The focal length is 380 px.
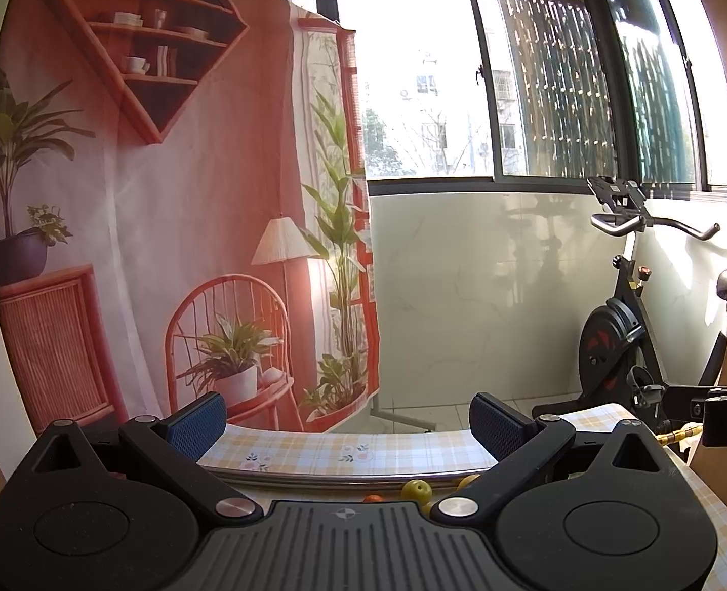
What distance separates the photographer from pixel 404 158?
164.1 centimetres

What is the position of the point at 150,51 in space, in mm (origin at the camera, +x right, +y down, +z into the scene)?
(-472, -560, 624)

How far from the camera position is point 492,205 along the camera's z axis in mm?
1569

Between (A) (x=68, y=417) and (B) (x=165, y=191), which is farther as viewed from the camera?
(B) (x=165, y=191)

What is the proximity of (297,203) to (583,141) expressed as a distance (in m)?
1.55

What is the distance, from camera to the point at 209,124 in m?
0.80

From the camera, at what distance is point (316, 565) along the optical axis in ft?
0.15

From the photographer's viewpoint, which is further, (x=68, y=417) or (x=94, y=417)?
(x=94, y=417)

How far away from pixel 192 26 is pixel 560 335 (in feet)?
6.16

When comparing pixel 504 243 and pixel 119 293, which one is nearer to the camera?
pixel 119 293

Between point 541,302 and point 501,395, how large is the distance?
48.8cm

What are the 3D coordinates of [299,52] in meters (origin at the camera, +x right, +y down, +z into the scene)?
(-0.198, -0.789, 1.035)

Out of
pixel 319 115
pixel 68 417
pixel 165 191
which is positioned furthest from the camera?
pixel 319 115

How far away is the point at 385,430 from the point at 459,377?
0.43 m

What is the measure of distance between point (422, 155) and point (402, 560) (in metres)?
1.75

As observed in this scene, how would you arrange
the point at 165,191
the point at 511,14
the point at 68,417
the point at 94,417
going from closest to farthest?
the point at 68,417 → the point at 94,417 → the point at 165,191 → the point at 511,14

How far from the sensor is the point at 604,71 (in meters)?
1.46

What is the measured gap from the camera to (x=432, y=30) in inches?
58.99

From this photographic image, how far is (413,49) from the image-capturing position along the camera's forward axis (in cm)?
152.7

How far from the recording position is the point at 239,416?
934mm

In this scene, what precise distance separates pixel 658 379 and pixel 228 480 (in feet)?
4.23

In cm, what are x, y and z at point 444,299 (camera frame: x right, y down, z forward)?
(35.6, 1.7, 163.7)

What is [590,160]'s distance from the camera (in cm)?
163.7
